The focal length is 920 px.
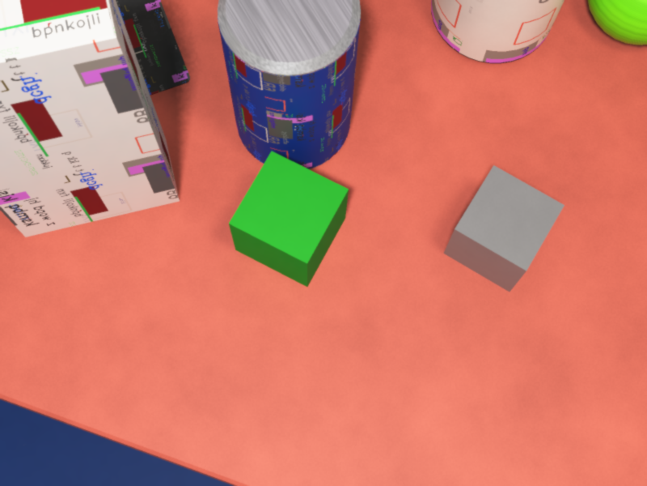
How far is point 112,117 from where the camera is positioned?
1.341ft

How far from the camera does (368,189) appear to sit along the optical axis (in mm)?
524

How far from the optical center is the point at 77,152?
432mm

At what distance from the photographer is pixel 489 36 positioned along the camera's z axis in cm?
51.8

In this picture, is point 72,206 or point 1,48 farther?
point 72,206

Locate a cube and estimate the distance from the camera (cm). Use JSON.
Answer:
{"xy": [289, 218], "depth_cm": 47.0}

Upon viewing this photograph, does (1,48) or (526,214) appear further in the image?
(526,214)

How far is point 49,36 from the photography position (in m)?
0.349

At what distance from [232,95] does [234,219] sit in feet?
0.214

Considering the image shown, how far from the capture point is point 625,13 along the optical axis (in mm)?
514

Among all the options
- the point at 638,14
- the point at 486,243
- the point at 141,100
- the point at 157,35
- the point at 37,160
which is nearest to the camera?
the point at 141,100

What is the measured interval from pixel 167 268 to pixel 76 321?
0.056 m

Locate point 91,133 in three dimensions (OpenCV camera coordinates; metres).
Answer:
(-0.105, -0.050, 0.418)

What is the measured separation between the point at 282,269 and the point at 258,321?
0.103 feet

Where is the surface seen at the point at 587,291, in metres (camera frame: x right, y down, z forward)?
(0.145, 0.026, 0.508)

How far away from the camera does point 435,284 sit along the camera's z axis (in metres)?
0.508

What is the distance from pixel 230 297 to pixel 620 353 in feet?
0.699

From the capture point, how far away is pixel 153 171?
473 millimetres
